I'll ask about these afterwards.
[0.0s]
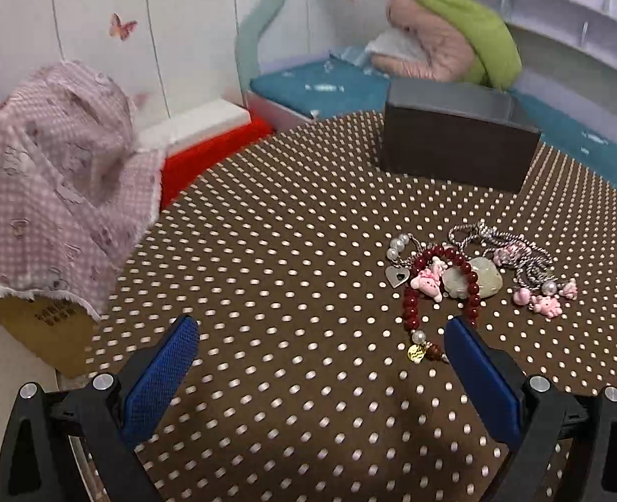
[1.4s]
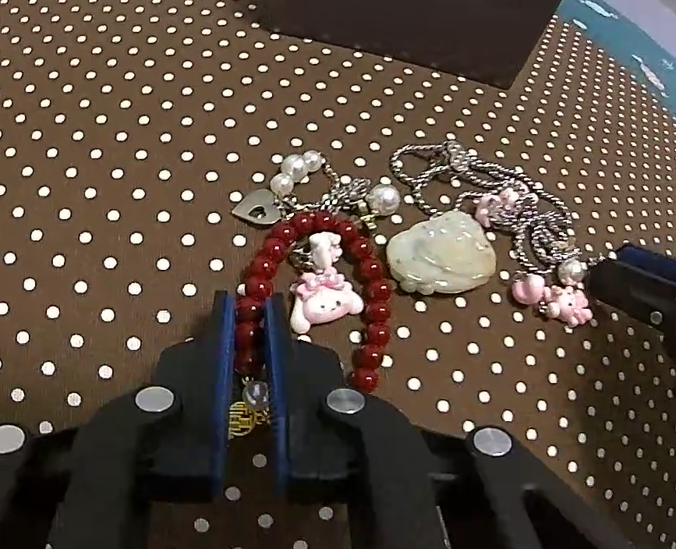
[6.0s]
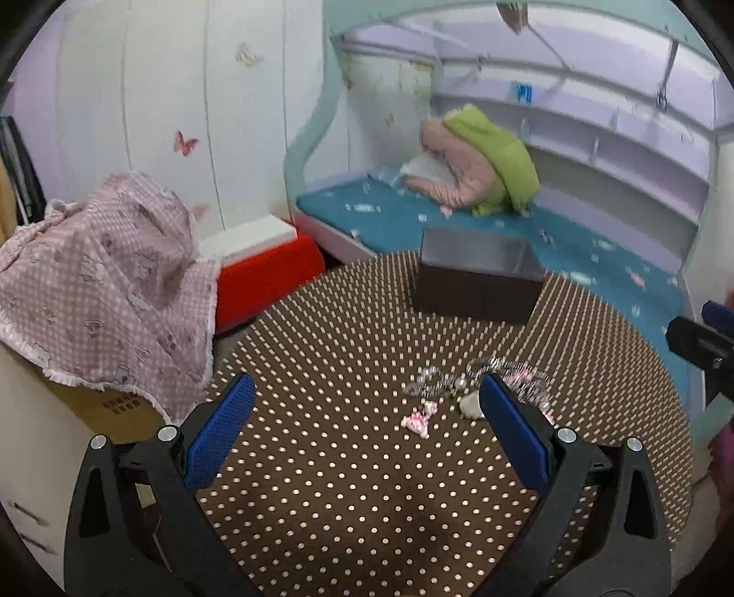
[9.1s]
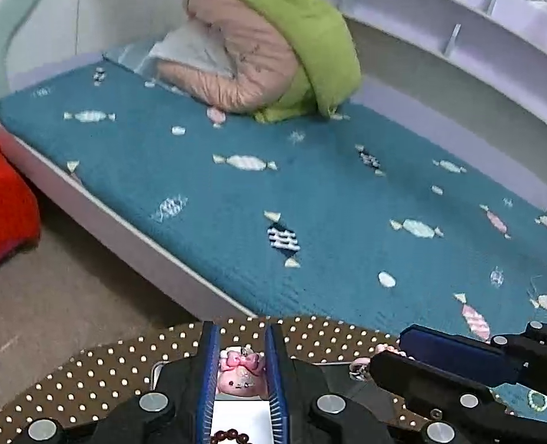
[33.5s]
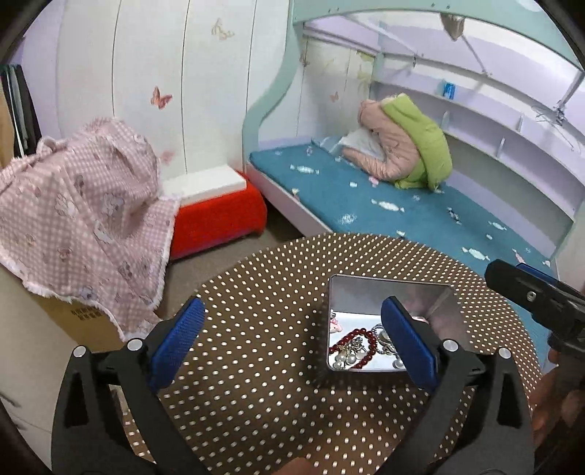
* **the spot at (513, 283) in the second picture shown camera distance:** 17 cm
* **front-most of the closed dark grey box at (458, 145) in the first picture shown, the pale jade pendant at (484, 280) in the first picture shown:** the pale jade pendant
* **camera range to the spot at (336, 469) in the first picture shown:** 12 cm
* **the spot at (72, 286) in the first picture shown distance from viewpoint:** 58 cm
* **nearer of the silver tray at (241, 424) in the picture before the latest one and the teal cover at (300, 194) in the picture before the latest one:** the silver tray
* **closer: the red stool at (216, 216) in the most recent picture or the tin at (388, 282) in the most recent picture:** the tin
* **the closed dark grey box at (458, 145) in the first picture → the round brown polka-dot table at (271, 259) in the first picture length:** 18 cm
